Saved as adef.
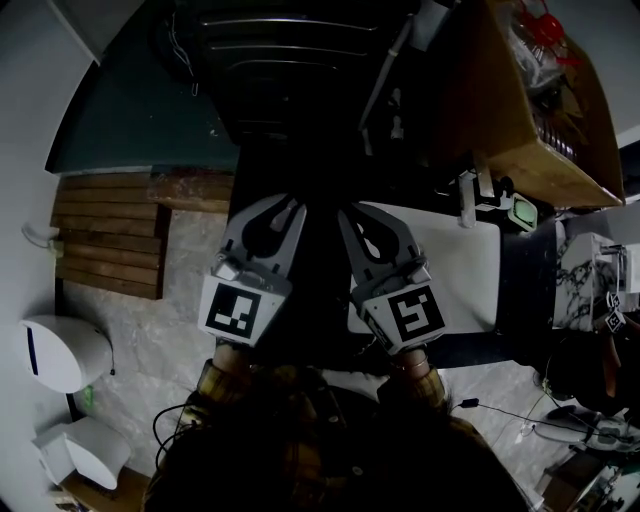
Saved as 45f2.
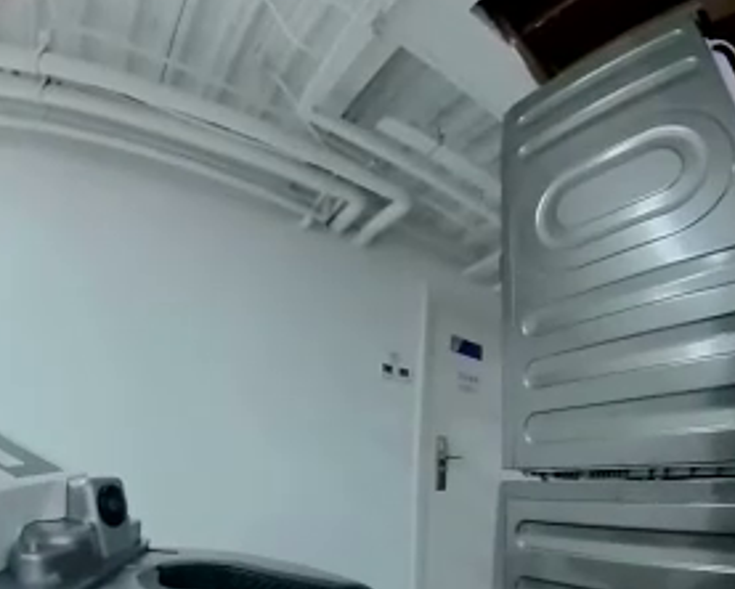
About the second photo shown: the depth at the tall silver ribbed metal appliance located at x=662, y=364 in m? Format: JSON {"answer_m": 0.41}
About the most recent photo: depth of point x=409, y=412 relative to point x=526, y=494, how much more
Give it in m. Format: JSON {"answer_m": 1.62}
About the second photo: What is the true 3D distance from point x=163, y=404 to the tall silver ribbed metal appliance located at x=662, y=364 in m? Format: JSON {"answer_m": 1.79}
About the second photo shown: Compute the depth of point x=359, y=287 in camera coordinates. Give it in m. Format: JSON {"answer_m": 2.30}
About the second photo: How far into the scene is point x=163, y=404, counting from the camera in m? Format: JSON {"answer_m": 1.66}
